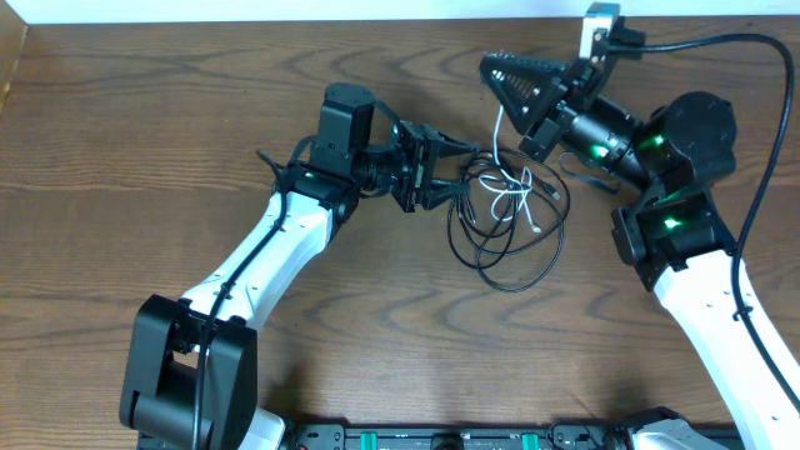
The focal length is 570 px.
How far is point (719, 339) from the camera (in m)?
0.453
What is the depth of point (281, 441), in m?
0.689
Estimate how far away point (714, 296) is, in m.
0.465
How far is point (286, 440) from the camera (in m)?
0.704
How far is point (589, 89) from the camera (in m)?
0.523
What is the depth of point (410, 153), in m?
0.691
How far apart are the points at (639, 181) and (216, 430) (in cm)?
42.1
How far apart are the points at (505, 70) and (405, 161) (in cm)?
18.7
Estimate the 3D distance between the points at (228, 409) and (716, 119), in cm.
43.8
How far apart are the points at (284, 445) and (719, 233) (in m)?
0.533
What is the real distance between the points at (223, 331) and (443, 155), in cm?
35.5
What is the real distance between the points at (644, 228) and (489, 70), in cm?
20.5
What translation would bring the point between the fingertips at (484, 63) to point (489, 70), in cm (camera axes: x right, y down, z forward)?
0.4, 0.9, -0.5
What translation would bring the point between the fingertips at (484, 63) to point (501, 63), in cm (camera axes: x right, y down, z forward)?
1.4, 0.4, -1.5
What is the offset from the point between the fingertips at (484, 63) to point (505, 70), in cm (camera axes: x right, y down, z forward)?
1.8, 1.1, -1.5
